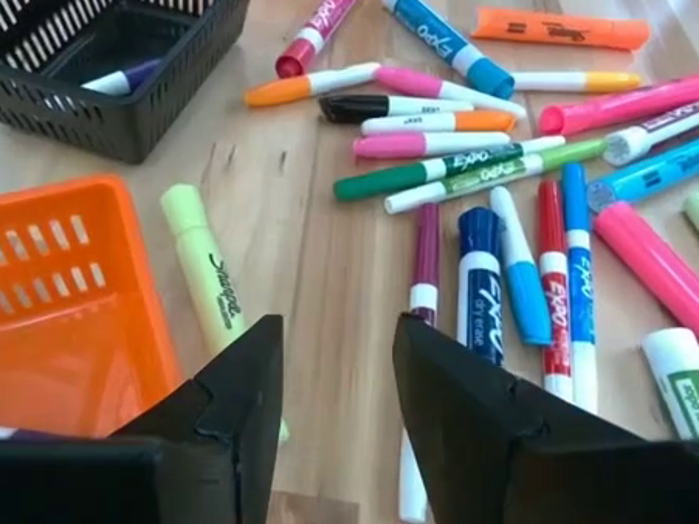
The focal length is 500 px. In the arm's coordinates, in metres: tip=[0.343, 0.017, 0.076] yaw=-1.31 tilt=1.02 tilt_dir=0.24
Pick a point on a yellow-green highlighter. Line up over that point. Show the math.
Yellow-green highlighter: pixel (206, 273)
Where the gripper would land: (318, 458)
Offset right in the image ~ -0.044 m
Offset up in the image ~ 0.064 m
Image right, in the arm's axes = (cos(yaw), sin(yaw)) = (cos(-1.31), sin(-1.31)) = (0.258, -0.966)
Image up, in the arm's axes = (-sin(yaw), cos(yaw)) = (0.966, 0.258)
Move = offset right * image right + offset up * image up = -0.044 * (0.258, -0.966) + 0.064 * (0.966, 0.258) = (0.050, 0.059) m
Target = tip + move = (0.343, 0.017) + (0.050, 0.059) = (0.393, 0.076) m
Length of the move = sqrt(0.050**2 + 0.059**2) = 0.077 m
Lined up to begin with (within 0.02 m)? 0.077 >= 0.02, so no
